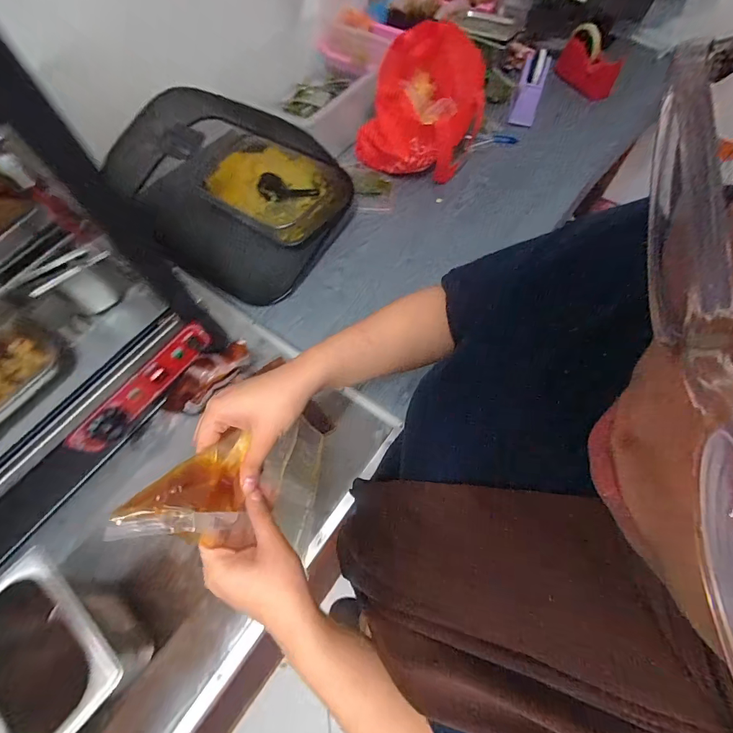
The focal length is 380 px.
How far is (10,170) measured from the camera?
0.321 metres

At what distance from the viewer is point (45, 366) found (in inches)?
20.02

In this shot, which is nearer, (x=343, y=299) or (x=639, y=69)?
(x=343, y=299)

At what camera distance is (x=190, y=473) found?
0.304 m

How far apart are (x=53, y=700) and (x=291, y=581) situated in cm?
31.1

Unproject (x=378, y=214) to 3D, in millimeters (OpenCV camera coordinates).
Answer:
(26, -327, 811)

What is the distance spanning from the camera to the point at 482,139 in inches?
35.38

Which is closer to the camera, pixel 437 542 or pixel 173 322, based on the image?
pixel 437 542

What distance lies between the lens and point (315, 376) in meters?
0.341

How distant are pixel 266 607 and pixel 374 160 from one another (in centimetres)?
92.1

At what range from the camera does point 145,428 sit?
2.038 ft

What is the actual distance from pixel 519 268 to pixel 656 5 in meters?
1.240

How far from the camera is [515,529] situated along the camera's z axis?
0.208 m

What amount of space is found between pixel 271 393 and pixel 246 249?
0.517 metres

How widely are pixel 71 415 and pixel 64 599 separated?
0.737 ft

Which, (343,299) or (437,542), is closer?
(437,542)

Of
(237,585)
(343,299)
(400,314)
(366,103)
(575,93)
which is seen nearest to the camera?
(237,585)

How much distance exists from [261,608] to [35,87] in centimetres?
46.3

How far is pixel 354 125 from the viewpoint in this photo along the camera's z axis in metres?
0.898

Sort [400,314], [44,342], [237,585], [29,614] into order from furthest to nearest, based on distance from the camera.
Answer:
[44,342]
[29,614]
[400,314]
[237,585]

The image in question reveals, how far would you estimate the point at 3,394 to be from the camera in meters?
0.486

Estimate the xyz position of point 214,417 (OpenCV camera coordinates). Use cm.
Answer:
(-12.8, 4.2, 31.6)

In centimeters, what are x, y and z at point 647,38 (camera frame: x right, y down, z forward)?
(77.2, -90.0, 103.6)
